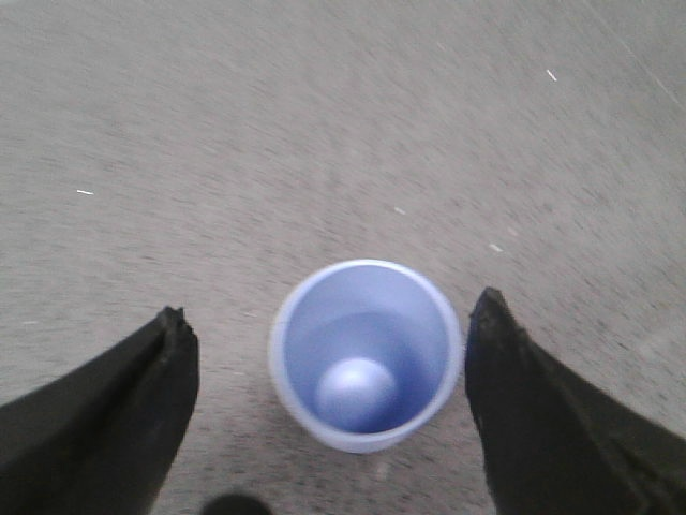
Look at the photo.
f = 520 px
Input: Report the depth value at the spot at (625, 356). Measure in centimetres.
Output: Around 32.2 cm.
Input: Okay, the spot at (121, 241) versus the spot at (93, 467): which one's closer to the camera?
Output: The spot at (93, 467).
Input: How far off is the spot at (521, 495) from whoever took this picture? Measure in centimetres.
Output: Around 8.8 cm.
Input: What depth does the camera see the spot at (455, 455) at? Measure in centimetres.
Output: Around 29.7 cm.
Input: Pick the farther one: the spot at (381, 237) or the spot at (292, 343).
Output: The spot at (381, 237).
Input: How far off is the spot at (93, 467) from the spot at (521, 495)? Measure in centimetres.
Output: Around 6.6 cm.
